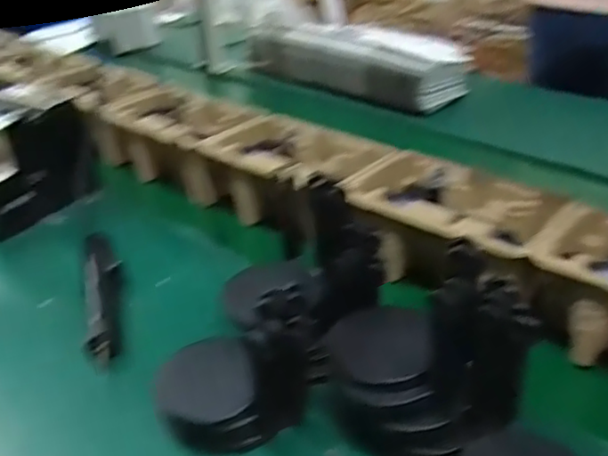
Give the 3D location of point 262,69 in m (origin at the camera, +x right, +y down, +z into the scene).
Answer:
(-0.090, -0.340, 1.335)

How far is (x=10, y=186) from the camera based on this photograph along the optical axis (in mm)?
809

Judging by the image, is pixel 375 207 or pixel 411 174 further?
pixel 411 174

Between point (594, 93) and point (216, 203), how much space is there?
2.911 feet

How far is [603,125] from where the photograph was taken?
47.74 inches

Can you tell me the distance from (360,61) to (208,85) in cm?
41.7

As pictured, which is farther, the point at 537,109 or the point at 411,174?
the point at 537,109

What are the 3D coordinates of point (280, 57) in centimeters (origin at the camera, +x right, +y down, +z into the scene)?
(-4.7, -34.8, 127.1)

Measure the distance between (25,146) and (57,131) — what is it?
0.153ft

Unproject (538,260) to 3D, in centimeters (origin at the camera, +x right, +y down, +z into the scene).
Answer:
(21.6, 3.0, 57.6)

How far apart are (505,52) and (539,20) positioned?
451 millimetres

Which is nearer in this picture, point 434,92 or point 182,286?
point 182,286

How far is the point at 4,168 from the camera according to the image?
2.637 ft

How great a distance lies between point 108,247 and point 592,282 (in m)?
0.54

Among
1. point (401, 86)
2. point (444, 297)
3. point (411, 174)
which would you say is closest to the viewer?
point (444, 297)

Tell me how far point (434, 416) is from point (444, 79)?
0.81m

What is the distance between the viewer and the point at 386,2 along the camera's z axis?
2.16 meters

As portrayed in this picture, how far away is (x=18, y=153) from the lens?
80.8cm

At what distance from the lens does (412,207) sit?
68.0 cm

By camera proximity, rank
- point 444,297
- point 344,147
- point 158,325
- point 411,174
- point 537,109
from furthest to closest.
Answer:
point 537,109 → point 344,147 → point 411,174 → point 158,325 → point 444,297

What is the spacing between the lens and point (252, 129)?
2.751 ft

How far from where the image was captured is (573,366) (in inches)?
23.54

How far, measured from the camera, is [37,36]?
1667 mm
